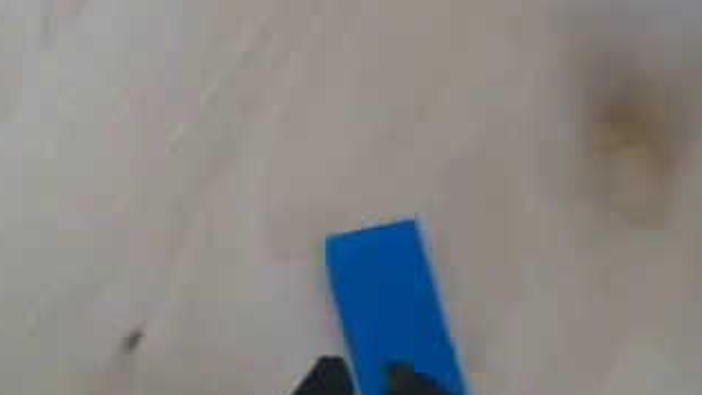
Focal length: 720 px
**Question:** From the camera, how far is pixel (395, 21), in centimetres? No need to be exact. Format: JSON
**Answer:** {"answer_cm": 17}

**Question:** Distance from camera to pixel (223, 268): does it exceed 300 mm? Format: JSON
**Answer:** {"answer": false}

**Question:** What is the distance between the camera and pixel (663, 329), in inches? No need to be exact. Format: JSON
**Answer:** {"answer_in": 6}

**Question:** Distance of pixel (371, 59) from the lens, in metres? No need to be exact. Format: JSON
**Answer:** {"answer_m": 0.17}

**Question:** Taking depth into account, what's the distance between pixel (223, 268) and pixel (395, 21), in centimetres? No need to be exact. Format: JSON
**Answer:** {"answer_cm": 7}

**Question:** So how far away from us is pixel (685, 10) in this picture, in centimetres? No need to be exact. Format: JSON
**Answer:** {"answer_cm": 19}

